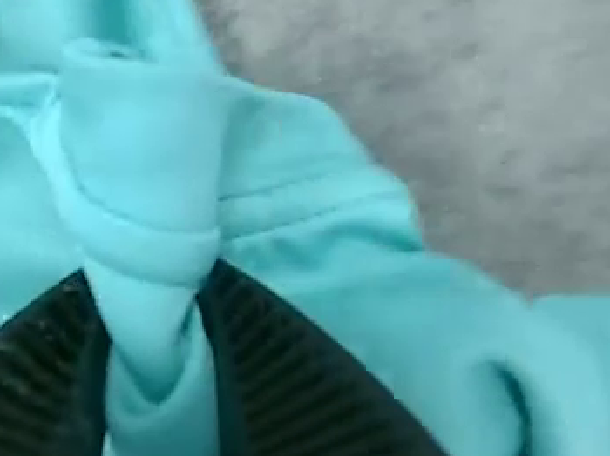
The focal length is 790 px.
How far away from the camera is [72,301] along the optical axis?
0.381 feet

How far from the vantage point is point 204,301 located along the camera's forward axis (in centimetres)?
12.4

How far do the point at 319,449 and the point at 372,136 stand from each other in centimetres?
9.3

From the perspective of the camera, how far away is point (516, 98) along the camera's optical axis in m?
0.175

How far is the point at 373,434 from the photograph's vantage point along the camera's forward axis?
0.096 m

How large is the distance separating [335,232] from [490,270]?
50mm

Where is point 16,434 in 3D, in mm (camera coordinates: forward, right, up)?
(91, -33, -24)

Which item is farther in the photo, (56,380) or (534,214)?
(534,214)

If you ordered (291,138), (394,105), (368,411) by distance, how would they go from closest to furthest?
(368,411), (291,138), (394,105)

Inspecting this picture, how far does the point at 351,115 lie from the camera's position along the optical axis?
0.172 meters

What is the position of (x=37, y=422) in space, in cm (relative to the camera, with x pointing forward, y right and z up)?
(9.3, -3.2, -2.3)

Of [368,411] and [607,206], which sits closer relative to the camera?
[368,411]

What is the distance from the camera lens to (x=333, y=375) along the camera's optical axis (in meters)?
0.105

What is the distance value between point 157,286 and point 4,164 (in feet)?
0.165

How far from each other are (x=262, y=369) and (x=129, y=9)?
80mm

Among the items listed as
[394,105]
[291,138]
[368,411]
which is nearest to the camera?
[368,411]

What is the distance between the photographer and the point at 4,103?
0.485 feet

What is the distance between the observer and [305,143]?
15.2cm

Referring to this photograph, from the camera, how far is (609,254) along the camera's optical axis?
18.9cm

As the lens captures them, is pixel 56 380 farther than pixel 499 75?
No

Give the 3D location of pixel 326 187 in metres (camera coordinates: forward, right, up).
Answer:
(0.153, 0.004, 0.008)

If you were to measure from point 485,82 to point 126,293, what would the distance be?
0.310 feet
